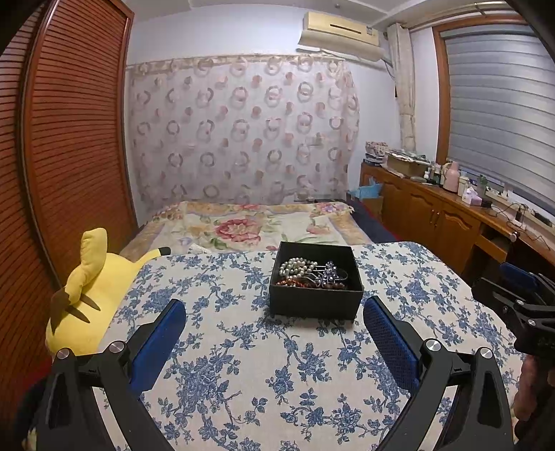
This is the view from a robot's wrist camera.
Report the point-to-point distance between the point at x=304, y=347 and the point at x=298, y=334. Answer in cm. 2.2
How far away does the point at x=240, y=84 sit from the point where this was shot? Answer in cm. 175.6
I'd like the distance from the camera to the black open box near x=315, y=302. Answer in cm. 28.5
How far back from the lens is the point at x=147, y=222? Answer in cm. 122.6
The point at x=321, y=108 or the point at x=280, y=381: which one is farther away from the camera? point at x=321, y=108
